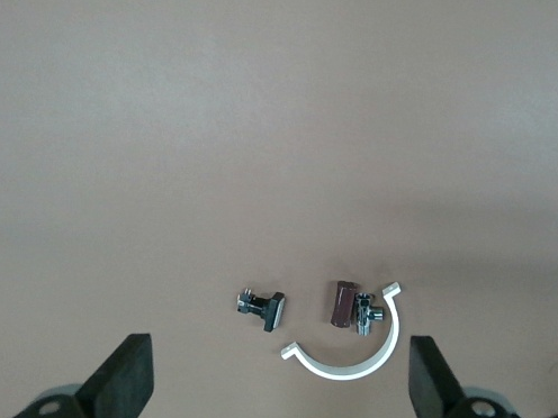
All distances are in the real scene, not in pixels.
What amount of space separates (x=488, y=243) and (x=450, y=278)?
0.074m

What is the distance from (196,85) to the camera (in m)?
0.610

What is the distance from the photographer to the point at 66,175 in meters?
0.646

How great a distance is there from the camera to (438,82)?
0.580 m

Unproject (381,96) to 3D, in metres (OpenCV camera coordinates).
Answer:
(0.142, -0.156, 0.590)

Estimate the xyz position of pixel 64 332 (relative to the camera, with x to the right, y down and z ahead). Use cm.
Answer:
(-32.3, 18.6, 68.5)

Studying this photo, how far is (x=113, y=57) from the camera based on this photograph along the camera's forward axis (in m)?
0.614

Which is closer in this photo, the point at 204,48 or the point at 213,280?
the point at 204,48

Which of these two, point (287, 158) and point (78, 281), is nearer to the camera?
point (287, 158)

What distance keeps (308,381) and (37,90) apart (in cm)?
57.7

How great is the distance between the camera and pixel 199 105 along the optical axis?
24.16 inches

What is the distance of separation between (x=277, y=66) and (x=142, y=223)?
296mm

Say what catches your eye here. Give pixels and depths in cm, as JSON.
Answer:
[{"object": "white curved clip", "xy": [363, 370], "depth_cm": 63.4}, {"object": "small brown-and-metal fitting", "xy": [349, 305], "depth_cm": 61.7}]

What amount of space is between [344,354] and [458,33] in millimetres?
487

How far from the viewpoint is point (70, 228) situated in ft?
2.161

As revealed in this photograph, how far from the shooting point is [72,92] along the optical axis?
62.6 cm

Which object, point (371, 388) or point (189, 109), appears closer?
point (189, 109)

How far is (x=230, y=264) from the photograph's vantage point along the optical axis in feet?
2.122
